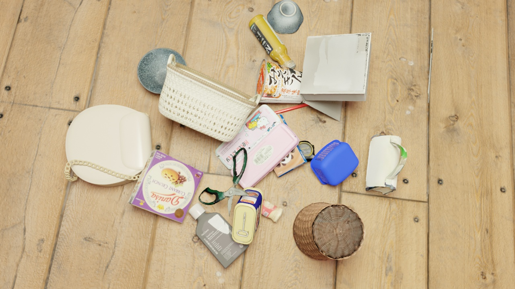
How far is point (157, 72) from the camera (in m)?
1.010
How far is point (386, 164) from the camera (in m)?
0.923
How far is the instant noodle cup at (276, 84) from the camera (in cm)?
102.8
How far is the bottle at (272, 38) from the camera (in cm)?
108.2
